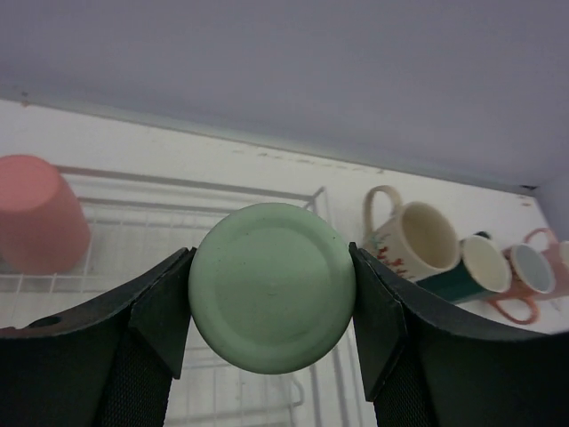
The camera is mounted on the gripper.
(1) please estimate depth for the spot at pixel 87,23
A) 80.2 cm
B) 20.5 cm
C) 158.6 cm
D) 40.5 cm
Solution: D
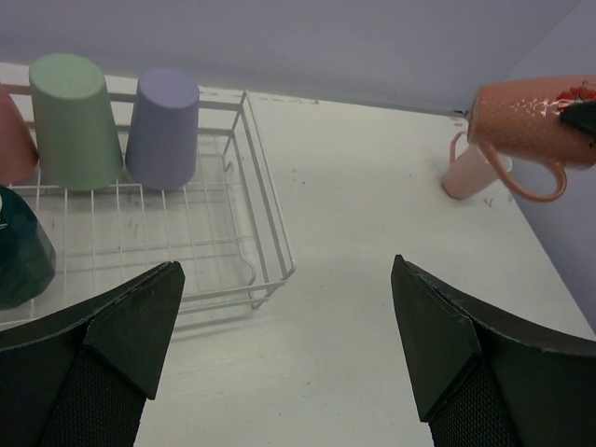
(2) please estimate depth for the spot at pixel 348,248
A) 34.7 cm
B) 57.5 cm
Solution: B
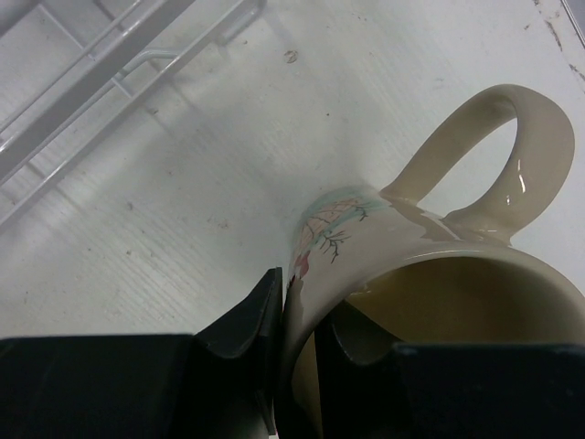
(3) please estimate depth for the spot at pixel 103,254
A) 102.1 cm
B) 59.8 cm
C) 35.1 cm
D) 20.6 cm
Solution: D
